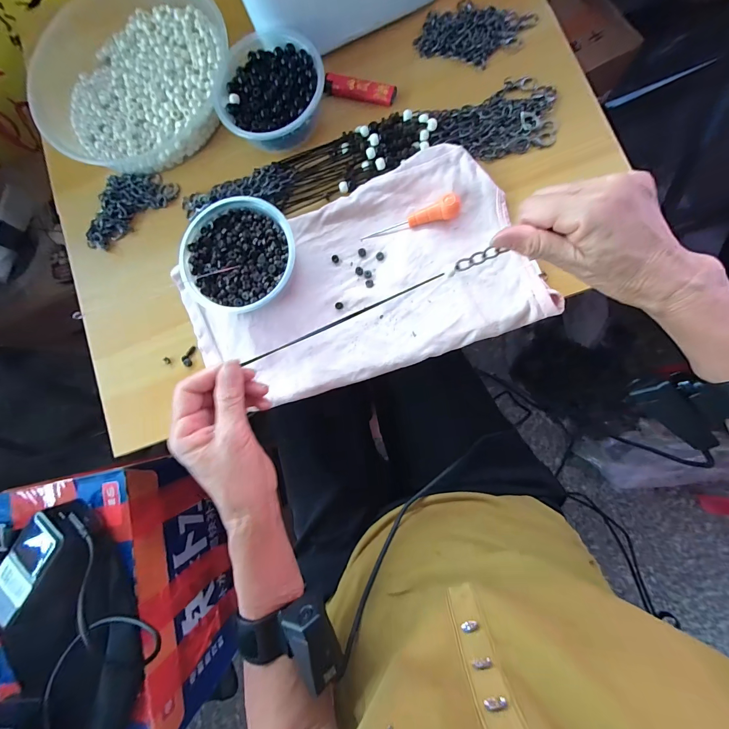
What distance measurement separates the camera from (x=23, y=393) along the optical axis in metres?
0.91

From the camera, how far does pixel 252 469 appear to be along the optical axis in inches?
10.23

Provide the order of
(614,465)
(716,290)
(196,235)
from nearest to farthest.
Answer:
1. (716,290)
2. (196,235)
3. (614,465)

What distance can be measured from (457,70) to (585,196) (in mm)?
241

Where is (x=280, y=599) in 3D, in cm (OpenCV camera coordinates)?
(-6.9, 19.3, 27.1)

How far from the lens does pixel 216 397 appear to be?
0.874ft

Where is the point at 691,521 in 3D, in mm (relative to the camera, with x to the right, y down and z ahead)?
(725, 348, 733)

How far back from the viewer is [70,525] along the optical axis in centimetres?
36.7

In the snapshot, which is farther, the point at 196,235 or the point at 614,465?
the point at 614,465

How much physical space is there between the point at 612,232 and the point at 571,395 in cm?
67.6

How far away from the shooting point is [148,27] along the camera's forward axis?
382 millimetres

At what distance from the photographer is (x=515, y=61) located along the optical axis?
0.34 meters

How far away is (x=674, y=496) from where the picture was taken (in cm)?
73.9

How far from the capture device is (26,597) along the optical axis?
0.37 meters

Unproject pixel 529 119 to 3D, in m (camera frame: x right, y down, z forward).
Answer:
(0.163, -0.242, 0.327)

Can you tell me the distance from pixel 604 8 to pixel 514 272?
1.576ft

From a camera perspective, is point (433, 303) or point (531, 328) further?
point (531, 328)

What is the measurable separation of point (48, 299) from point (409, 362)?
68.9 cm

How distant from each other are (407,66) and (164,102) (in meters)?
0.27

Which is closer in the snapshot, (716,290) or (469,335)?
(716,290)

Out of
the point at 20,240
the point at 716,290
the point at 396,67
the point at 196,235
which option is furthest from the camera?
the point at 20,240

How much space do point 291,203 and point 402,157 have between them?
0.12 m

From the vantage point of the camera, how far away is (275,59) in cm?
33.1
